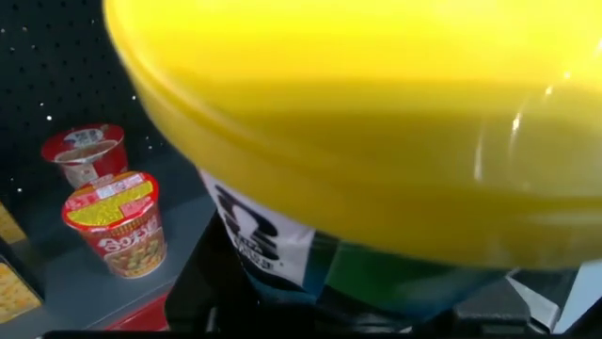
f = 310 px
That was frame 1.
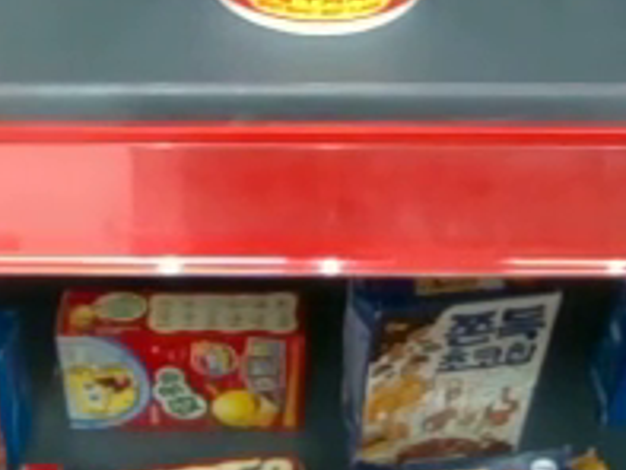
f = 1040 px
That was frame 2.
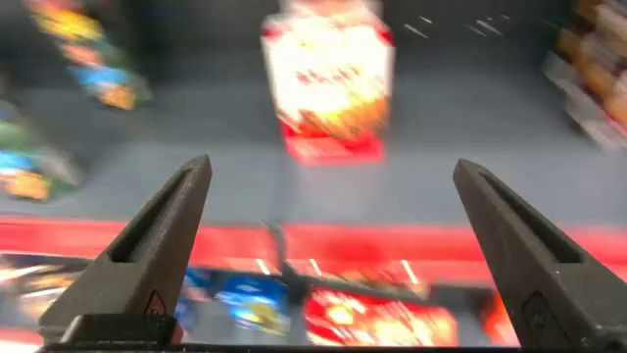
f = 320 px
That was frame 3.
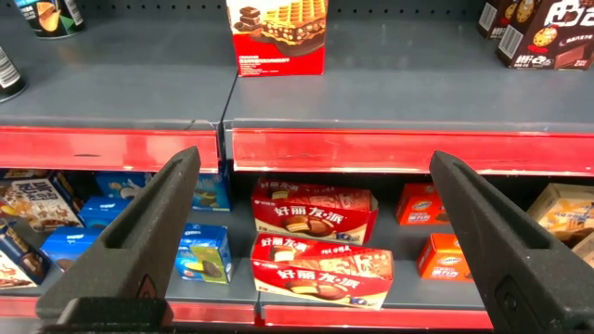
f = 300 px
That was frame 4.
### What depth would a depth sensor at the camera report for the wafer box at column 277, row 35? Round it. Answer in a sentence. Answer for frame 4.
The camera is 12 inches from the wafer box at column 277, row 35.

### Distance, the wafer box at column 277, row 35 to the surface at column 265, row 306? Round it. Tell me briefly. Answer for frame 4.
Estimated: 18 inches.

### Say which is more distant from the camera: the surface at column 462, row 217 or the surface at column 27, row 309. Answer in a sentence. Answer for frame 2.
The surface at column 27, row 309 is further away.

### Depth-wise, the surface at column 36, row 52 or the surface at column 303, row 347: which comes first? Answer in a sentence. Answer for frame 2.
The surface at column 36, row 52 is in front.

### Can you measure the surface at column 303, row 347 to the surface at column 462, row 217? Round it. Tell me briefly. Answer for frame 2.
~15 inches

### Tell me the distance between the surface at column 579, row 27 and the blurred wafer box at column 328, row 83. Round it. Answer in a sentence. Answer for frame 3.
It's about 12 inches.

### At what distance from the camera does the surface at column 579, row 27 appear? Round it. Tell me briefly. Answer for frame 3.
Depth: 14 inches.

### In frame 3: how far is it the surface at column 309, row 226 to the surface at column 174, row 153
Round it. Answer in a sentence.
It comes to 8 inches.

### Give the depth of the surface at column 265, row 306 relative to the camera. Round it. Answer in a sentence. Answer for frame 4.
It's about 22 inches away.

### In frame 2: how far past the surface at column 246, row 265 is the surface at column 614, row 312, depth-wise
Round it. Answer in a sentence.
That's about 16 inches.

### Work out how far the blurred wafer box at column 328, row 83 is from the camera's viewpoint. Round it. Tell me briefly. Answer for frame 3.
Somewhere near 12 inches.

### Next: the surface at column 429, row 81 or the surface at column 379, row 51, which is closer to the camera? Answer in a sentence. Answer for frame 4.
The surface at column 429, row 81 is in front.

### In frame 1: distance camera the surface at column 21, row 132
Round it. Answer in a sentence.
I'd estimate 19 inches.

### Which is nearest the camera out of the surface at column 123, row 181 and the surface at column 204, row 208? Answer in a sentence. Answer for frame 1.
The surface at column 123, row 181 is closer.

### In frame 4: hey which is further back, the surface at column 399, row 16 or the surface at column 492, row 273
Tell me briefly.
The surface at column 399, row 16, I'd say.

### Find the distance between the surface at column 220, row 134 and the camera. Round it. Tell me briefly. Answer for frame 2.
Roughly 10 inches from the viewpoint.

